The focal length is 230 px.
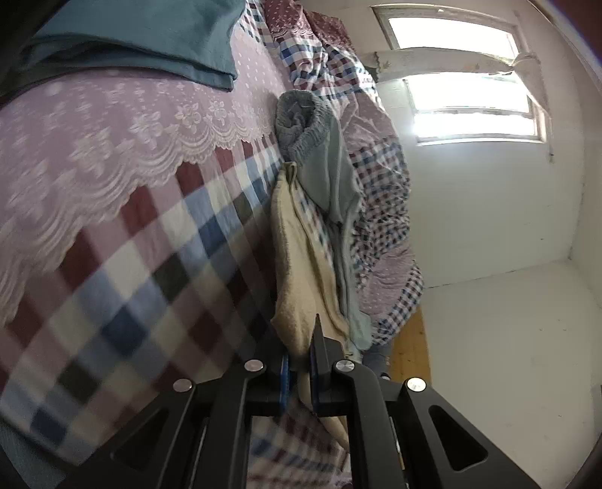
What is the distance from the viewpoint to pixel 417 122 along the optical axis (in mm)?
1113

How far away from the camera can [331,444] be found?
1.170 feet

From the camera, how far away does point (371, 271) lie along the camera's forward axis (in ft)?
3.401

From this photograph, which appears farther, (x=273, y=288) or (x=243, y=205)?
(x=273, y=288)

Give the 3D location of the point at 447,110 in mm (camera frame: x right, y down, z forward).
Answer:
(958, -955, 995)

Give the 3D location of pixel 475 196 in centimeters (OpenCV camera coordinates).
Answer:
(121.8, -44.4, 118.4)

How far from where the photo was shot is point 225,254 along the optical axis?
0.594ft

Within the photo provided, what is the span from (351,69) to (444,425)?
0.979 meters

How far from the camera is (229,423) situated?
51 millimetres

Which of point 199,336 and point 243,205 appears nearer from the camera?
point 199,336

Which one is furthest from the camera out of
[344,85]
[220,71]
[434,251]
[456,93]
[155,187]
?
[434,251]

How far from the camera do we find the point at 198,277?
154 mm

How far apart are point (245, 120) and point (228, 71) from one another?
6.7 centimetres

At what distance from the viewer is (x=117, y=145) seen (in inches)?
3.45

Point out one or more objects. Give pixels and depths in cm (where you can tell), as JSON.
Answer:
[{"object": "bed", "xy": [112, 245], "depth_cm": 9.4}, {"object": "bright window", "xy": [462, 78]}]

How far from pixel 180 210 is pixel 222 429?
133mm

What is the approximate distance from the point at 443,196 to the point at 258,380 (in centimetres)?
161.3

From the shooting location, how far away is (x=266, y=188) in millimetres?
265
